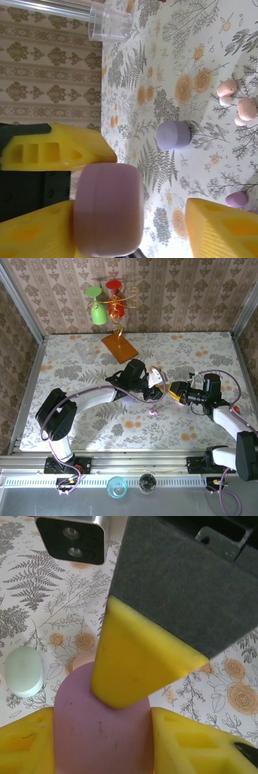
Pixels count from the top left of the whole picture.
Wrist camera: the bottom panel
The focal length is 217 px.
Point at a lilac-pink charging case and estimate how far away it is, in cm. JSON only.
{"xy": [102, 734], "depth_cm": 8.0}
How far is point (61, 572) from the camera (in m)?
0.379
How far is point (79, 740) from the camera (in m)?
0.080
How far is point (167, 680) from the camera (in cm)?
6.6
